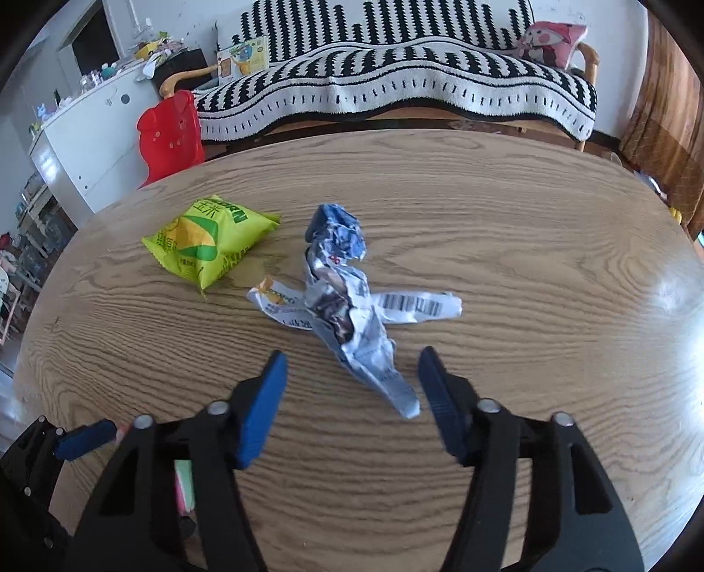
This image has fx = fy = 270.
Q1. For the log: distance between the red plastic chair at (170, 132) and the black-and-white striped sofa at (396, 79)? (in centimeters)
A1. roughly 81.9 cm

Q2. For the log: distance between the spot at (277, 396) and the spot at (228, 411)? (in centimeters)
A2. roughly 2.9 cm

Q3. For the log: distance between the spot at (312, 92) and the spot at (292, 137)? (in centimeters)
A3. roughly 18.9 cm

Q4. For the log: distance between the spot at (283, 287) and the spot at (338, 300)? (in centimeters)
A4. roughly 5.2 cm

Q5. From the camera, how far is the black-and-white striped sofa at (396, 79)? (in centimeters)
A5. roughly 60.6 cm

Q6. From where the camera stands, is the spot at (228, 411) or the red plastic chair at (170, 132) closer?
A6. the spot at (228, 411)

